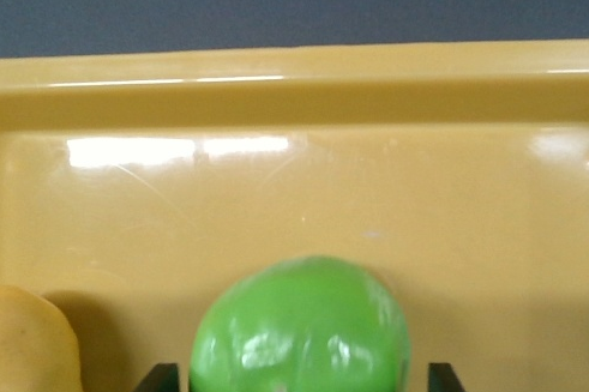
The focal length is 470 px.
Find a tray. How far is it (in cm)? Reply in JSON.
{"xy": [299, 196], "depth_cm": 19.9}
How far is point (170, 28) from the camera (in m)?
0.206
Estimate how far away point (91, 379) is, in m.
0.207
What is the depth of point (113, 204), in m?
0.206
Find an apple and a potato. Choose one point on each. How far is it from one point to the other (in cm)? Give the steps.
Apple: at (299, 363), depth ≈ 13.0 cm
Potato: at (4, 368), depth ≈ 15.6 cm
Gap in the image plane ≈ 10.2 cm
Depth gap = 15.6 - 13.0 = 2.6 cm
Straight-line distance = sqrt(gap in the image plane^2 + depth gap^2) = sqrt(10.2^2 + 2.6^2) = 10.5 cm
